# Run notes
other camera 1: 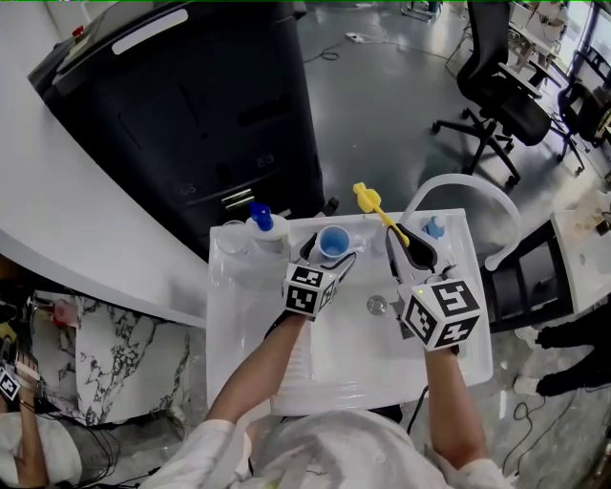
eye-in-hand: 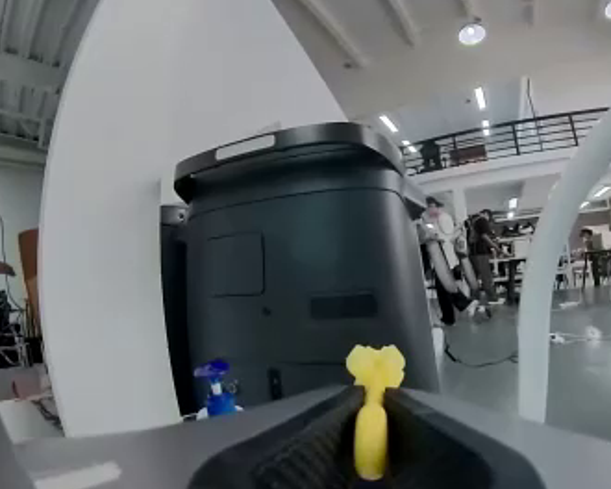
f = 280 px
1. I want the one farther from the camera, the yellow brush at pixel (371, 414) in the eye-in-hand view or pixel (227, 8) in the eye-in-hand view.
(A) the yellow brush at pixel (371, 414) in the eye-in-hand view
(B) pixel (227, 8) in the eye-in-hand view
B
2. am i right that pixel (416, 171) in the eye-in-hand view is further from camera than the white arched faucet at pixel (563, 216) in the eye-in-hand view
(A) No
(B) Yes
B
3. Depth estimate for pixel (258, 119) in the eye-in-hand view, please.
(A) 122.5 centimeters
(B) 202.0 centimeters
B
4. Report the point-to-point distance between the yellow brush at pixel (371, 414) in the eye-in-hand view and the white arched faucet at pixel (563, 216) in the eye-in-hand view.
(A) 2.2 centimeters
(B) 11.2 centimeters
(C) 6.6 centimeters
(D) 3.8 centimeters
B
